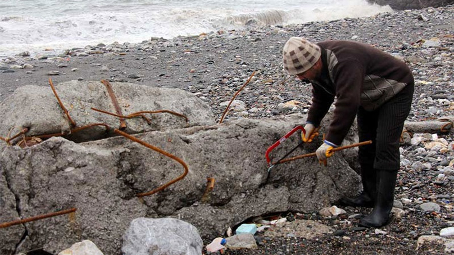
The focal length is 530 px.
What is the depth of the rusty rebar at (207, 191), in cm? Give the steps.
Opposite edges: (212, 177), (204, 202)
True size ≈ 19.8 cm
Apparent size = √((212 − 204)² + (202 − 177)²) = 26 px
Depth = focal length × true size / apparent size = 530 × 19.8 / 26 = 403.6 cm
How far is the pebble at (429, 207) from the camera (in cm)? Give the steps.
Opposite edges: (419, 206), (440, 207)
True size ≈ 17.2 cm
Apparent size = √((440 − 419)² + (207 − 206)²) = 21 px
Depth = focal length × true size / apparent size = 530 × 17.2 / 21 = 434.1 cm
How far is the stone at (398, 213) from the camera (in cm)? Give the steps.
Opposite edges: (391, 212), (406, 212)
True size ≈ 11.7 cm
Apparent size = 406 − 391 = 15 px
Depth = focal length × true size / apparent size = 530 × 11.7 / 15 = 413.4 cm
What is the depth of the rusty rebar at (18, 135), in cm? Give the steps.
Opposite edges: (6, 142), (29, 128)
True size ≈ 20.2 cm
Apparent size = √((29 − 6)² + (142 − 128)²) = 27 px
Depth = focal length × true size / apparent size = 530 × 20.2 / 27 = 396.5 cm
